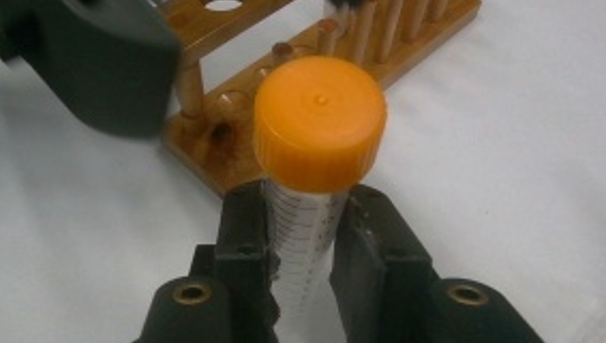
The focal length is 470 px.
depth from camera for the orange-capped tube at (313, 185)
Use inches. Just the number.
2.5
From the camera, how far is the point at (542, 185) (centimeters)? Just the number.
26.9
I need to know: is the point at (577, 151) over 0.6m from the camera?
No
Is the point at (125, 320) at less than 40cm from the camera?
Yes
